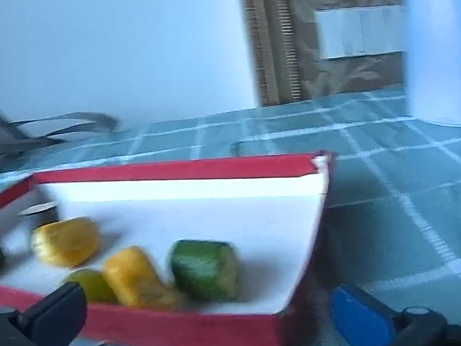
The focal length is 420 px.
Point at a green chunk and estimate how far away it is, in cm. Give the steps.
Pixel: (206, 267)
Endpoints: (171, 271), (238, 271)
Size in the image = 238 - 171 = 67 px
Physical size ≈ 3.8 cm
Distance from the camera = focal length · physical size / size in the image = 420 · 3.8 / 67 = 23.8 cm
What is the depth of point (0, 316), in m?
0.088
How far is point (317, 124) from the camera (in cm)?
53.4
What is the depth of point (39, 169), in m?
0.573
